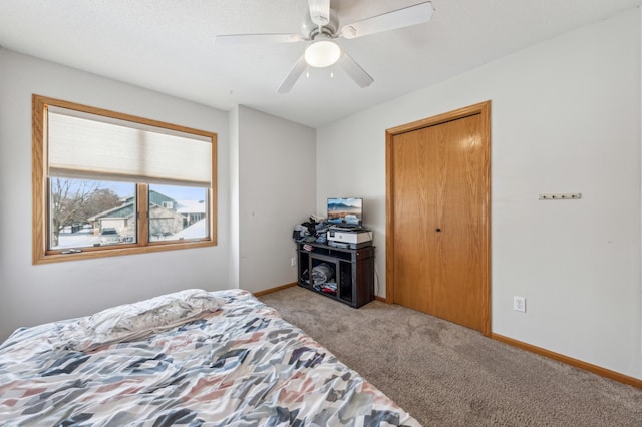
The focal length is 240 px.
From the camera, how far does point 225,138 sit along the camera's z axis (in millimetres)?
3270

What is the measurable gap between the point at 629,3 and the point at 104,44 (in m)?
3.78

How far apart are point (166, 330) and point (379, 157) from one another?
108 inches

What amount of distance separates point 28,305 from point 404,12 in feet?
11.7

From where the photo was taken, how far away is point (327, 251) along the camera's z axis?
3.28 m

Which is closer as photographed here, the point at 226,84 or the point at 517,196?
the point at 517,196

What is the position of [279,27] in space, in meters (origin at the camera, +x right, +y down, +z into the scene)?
(-0.31, -1.36, 1.77)

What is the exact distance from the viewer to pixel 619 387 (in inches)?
62.9

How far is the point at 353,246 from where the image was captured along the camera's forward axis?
2904mm

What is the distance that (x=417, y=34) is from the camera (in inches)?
72.6

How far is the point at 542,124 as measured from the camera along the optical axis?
6.45 ft

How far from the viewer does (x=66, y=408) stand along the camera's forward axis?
0.82 m

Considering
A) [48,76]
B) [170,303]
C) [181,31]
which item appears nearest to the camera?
[170,303]

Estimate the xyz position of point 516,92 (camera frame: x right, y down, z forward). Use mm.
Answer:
(1688, -1046, 2088)

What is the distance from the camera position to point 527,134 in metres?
2.04

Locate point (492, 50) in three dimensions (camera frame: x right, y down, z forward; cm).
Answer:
(145, -138, 205)

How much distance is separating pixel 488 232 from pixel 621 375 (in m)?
1.21

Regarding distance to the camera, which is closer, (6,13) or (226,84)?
(6,13)

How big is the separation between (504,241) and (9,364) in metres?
3.19

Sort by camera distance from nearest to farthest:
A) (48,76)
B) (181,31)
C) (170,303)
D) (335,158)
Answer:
(170,303)
(181,31)
(48,76)
(335,158)

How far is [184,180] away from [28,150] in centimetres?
122

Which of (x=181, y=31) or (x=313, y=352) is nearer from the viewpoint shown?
(x=313, y=352)

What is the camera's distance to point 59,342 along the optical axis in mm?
1167
